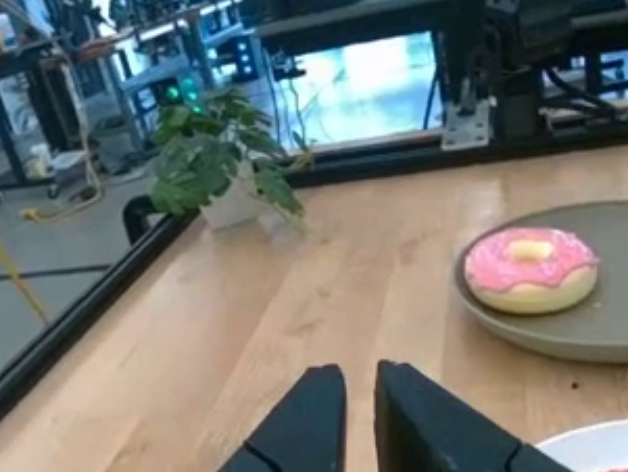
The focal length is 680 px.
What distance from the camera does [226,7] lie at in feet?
13.965

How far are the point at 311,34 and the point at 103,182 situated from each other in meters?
2.865

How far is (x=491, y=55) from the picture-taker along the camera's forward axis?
70.8 centimetres

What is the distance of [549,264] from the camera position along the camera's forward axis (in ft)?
1.417

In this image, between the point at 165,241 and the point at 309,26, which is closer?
the point at 165,241

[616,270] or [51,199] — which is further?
[51,199]

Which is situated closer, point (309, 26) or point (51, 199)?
point (309, 26)

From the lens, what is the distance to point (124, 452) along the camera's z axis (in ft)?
1.315

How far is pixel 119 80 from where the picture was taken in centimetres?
405.7

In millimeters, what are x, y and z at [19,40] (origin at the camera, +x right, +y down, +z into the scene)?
(-1768, -1168, 4010)

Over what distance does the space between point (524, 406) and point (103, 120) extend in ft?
13.711

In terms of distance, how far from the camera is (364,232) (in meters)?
0.636

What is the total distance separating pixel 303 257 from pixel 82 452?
270 mm

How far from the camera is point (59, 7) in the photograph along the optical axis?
407.2 centimetres

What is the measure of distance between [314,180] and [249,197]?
0.363 ft

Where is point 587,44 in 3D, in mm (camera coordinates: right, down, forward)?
(465, -325, 1180)

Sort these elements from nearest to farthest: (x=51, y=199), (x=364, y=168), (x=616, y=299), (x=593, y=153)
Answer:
1. (x=616, y=299)
2. (x=593, y=153)
3. (x=364, y=168)
4. (x=51, y=199)

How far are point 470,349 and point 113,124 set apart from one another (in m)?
4.094

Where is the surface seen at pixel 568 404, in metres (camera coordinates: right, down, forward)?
(0.135, 0.090, 0.360)

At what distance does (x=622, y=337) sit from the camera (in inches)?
15.64

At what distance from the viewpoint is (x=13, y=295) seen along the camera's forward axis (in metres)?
2.782

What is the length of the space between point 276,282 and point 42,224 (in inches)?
128.05

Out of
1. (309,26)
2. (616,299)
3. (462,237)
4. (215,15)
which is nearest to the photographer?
(616,299)
